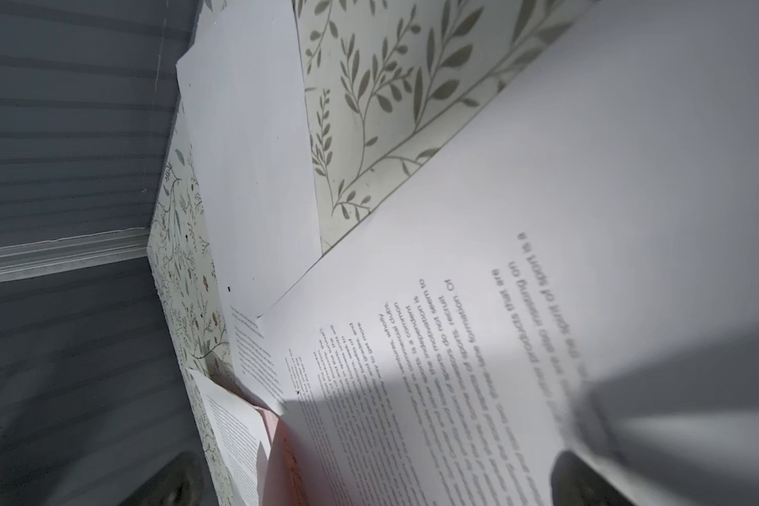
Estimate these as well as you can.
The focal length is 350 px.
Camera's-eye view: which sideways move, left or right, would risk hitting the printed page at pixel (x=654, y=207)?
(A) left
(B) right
B
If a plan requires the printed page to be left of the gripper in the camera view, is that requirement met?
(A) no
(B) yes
A
